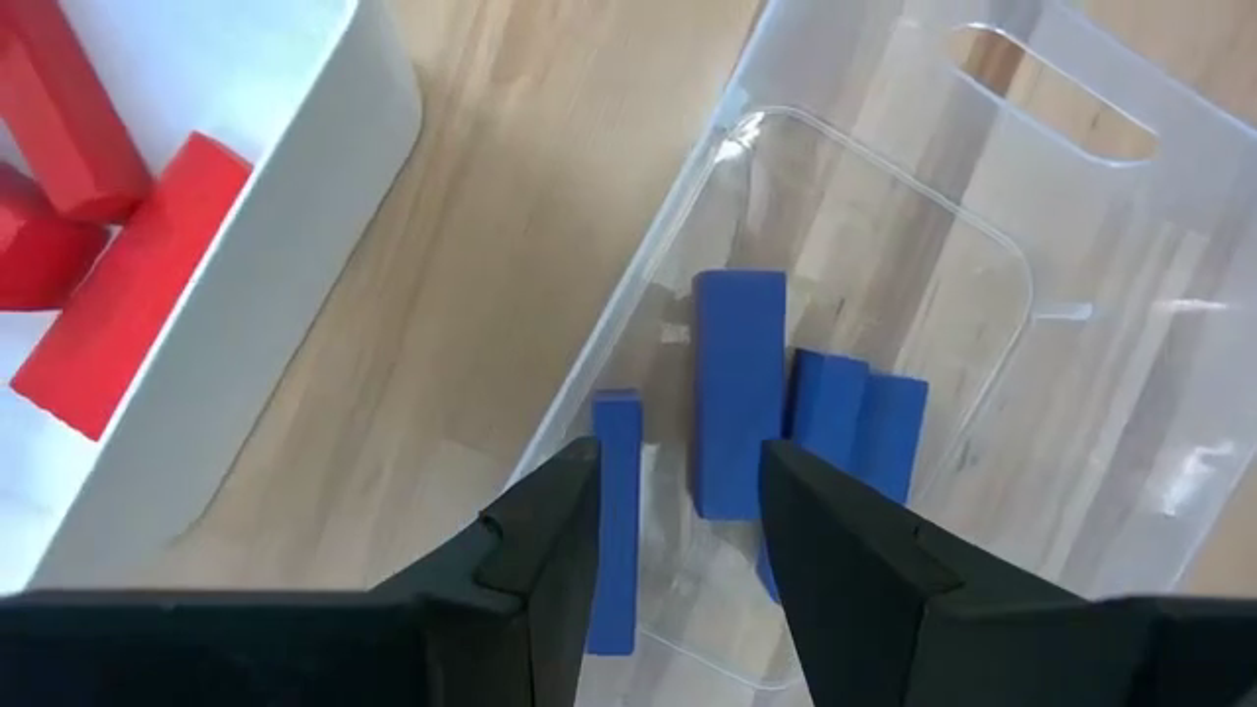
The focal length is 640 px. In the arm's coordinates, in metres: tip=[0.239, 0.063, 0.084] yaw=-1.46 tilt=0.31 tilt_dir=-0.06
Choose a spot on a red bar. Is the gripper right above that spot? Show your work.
Red bar: pixel (50, 246)
Spot straight below the gripper: (649, 404)
Offset right in the image ≈ -0.169 m
Offset up in the image ≈ 0.049 m
Image right, in the arm's axes = (cos(yaw), sin(yaw)) = (cos(-1.46), sin(-1.46)) = (0.111, -0.994)
Image up, in the arm's axes = (-sin(yaw), cos(yaw)) = (0.994, 0.111)
Move = offset right × image right + offset up × image up = -0.169 × (0.111, -0.994) + 0.049 × (0.994, 0.111) = (0.030, 0.173) m
Target = tip + move = (0.239, 0.063) + (0.030, 0.173) = (0.269, 0.236) m
Length of the move = √(0.030² + 0.173²) = 0.176 m
Lined up (within 0.02 m)? 0.176 ≥ 0.02, so no
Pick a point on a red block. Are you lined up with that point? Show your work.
Red block: pixel (75, 374)
Spot straight below the gripper: (649, 404)
Offset right in the image ≈ -0.166 m
Offset up in the image ≈ 0.013 m
Image right, in the arm's axes = (cos(yaw), sin(yaw)) = (cos(-1.46), sin(-1.46)) = (0.111, -0.994)
Image up, in the arm's axes = (-sin(yaw), cos(yaw)) = (0.994, 0.111)
Move = offset right × image right + offset up × image up = -0.166 × (0.111, -0.994) + 0.013 × (0.994, 0.111) = (-0.006, 0.166) m
Target = tip + move = (0.239, 0.063) + (-0.006, 0.166) = (0.233, 0.229) m
Length of the move = √((-0.006)² + 0.166²) = 0.166 m
Lined up (within 0.02 m)? 0.166 ≥ 0.02, so no
